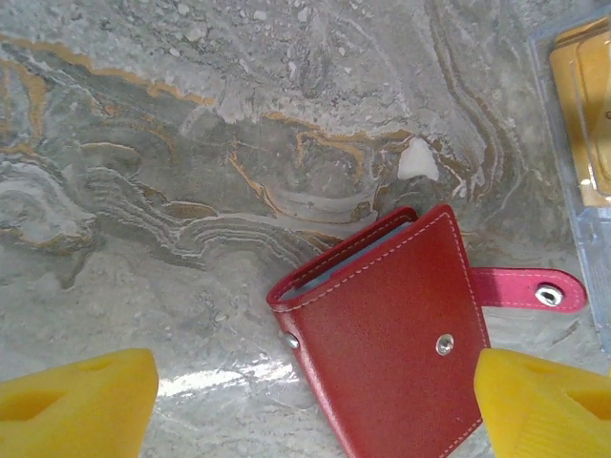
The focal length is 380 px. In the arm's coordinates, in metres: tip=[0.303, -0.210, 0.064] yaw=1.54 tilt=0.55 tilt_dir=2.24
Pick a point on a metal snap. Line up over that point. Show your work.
Metal snap: at (548, 295)
Spot straight below the gripper: (258, 312)
Error right in the picture: about 0.102 m
Error up in the picture: about 0.004 m
Picture right, in the arm's axes = (cos(yaw), sin(yaw)) = (cos(1.54), sin(1.54)) = (0.031, 1.000)
Picture up, in the arm's axes = (-sin(yaw), cos(yaw)) = (-1.000, 0.031)
Move = error right * picture right + error up * picture up = 0.102 * (0.031, 1.000) + 0.004 * (-1.000, 0.031) = (-0.001, 0.102) m
Target = tip + move = (0.303, -0.210) + (-0.001, 0.102) = (0.302, -0.108) m
Distance to move = sqrt((-0.001)^2 + 0.102^2) = 0.102 m
Lined up before the move (within 0.02 m)? 0.102 >= 0.02, so no
